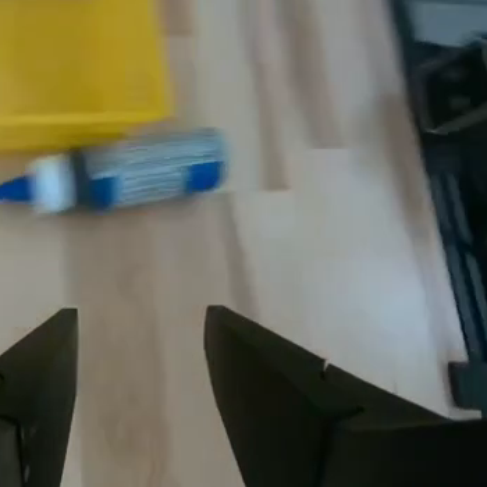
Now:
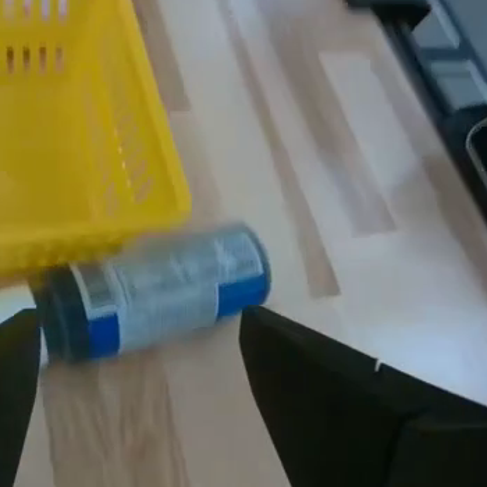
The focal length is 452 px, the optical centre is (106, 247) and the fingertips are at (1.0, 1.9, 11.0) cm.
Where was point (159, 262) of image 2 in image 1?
[149, 148]
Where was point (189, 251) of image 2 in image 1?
[171, 143]
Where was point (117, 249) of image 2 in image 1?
[121, 136]
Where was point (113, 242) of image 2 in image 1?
[118, 130]
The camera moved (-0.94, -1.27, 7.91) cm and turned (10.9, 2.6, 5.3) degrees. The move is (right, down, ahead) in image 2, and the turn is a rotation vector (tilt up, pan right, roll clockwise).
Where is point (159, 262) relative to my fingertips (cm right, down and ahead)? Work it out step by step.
In image 1: (149, 148)
Lens distortion: small
With the camera's turn undone = (149, 148) rotated by (-10.9, -2.6, -5.3) degrees = (122, 233)
Parallax in x = 122 - 159 = -37 px
Pixels from centre = 122 - 106 = 16 px
Depth = (focal length * move right - pixels from centre * move ahead) / parallax = (452 * (-0.94) - 16 * 7.91) / (-37) = (-424.88 - 126.56) / (-37) = -551.44 / (-37) = 14.9 cm
Right of the camera = (x - centre x) * depth / focal length = (159 - 106) * 14.9 / 452 = 1.7 cm
Down from the camera = (y - centre y) * depth / focal length = (262 - 247) * 14.9 / 452 = 0.5 cm
Offset = (right, down, depth) - fingertips = (1.7, 0.5, 14.9) - (1.0, 1.9, 11.0) = (0.7, -1.4, 3.9) cm
Would closing now pinch that exact spot? no
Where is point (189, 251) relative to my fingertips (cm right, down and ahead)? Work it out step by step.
In image 1: (171, 143)
Lens distortion: small
With the camera's turn undone = (171, 143) rotated by (-10.9, -2.6, -5.3) degrees = (143, 227)
Parallax in x = 143 - 189 = -46 px
Pixels from centre = 143 - 106 = 37 px
Depth = (focal length * move right - pixels from centre * move ahead) / parallax = (452 * (-0.94) - 37 * 7.91) / (-46) = (-424.88 - 292.67) / (-46) = -717.55 / (-46) = 15.6 cm
Right of the camera = (x - centre x) * depth / focal length = (189 - 106) * 15.6 / 452 = 2.9 cm
Down from the camera = (y - centre y) * depth / focal length = (251 - 247) * 15.6 / 452 = 0.1 cm
Offset = (right, down, depth) - fingertips = (2.9, 0.1, 15.6) - (1.0, 1.9, 11.0) = (1.9, -1.8, 4.6) cm
Would closing now pinch that exact spot? no
